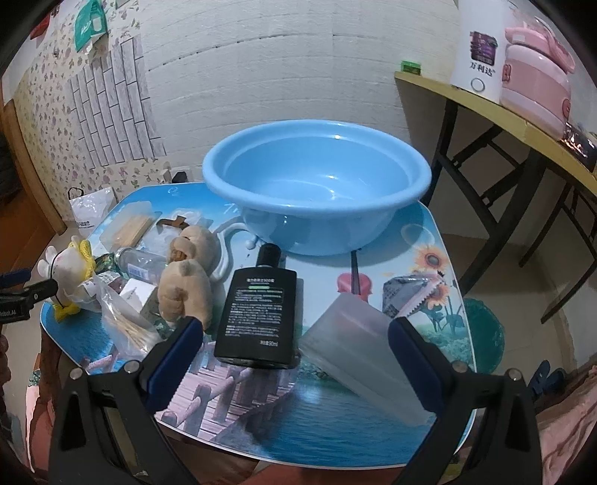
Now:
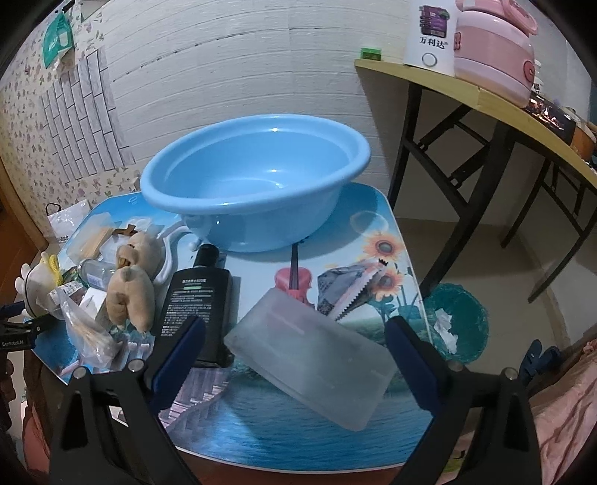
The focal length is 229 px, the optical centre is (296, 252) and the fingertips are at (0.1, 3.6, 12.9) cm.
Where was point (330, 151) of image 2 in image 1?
[391, 169]
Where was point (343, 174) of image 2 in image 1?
[406, 195]
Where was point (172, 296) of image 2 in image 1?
[235, 294]
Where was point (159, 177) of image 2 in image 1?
[220, 168]
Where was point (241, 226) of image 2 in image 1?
[307, 229]
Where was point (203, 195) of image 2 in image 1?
[265, 192]
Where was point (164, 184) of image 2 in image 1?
[225, 175]
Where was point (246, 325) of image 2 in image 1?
[322, 327]
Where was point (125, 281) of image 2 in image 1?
[183, 275]
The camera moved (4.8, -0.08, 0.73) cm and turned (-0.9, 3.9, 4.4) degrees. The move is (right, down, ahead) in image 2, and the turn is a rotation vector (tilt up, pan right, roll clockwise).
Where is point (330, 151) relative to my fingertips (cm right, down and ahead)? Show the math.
In image 1: (391, 169)
Lens distortion: too large to triangulate
Depth by eye ≈ 28.1 cm
Right of the camera ≈ 4.5 cm
Down from the camera ≈ -13.4 cm
Offset = (right, down, depth) - fingertips = (4.5, -13.4, 28.1) - (0.1, 3.6, 12.9) = (4.4, -17.0, 15.2) cm
Would closing now pinch that exact spot? no
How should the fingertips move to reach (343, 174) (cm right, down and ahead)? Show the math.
In image 1: (406, 195)
Lens distortion: too large to triangulate
Depth by eye ≈ 16.7 cm
Right of the camera ≈ 3.6 cm
Down from the camera ≈ -6.0 cm
Offset = (right, down, depth) - fingertips = (3.6, -6.0, 16.7) - (0.1, 3.6, 12.9) = (3.5, -9.6, 3.8) cm
Would closing now pinch that exact spot? no
